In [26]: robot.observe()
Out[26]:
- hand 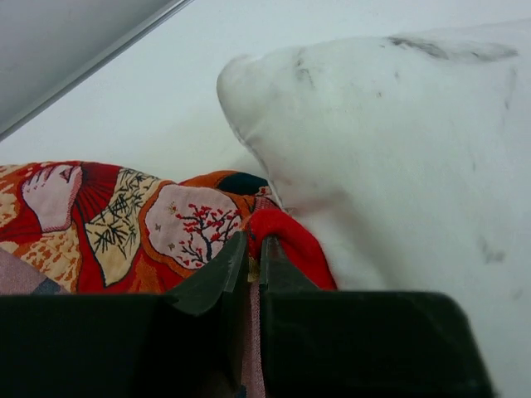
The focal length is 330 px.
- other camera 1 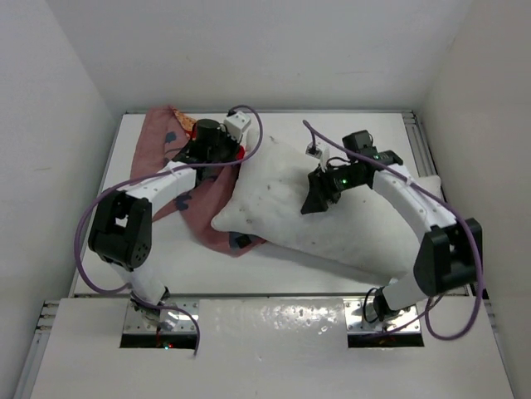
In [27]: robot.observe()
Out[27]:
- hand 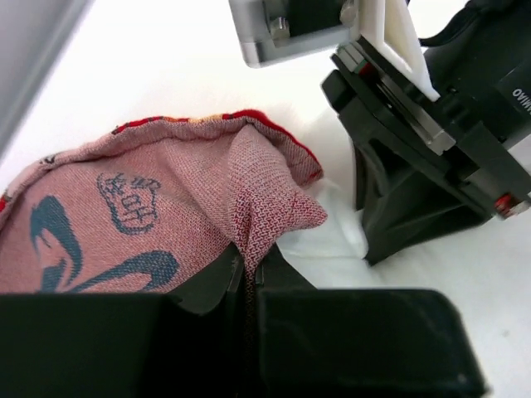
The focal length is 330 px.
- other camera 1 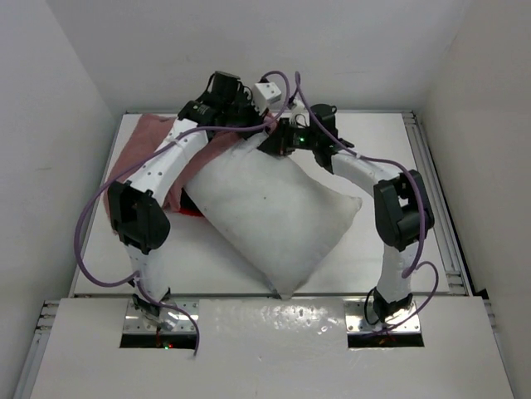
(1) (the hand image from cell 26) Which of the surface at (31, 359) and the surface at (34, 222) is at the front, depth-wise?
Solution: The surface at (31, 359).
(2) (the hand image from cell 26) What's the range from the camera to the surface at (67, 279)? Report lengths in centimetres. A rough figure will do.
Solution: About 26 centimetres.
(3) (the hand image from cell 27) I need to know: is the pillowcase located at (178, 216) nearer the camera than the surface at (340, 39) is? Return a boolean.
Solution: False
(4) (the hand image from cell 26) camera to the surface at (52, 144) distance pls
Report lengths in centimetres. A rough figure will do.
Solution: About 36 centimetres.
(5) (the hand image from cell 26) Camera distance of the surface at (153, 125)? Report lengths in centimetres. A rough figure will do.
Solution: About 33 centimetres.
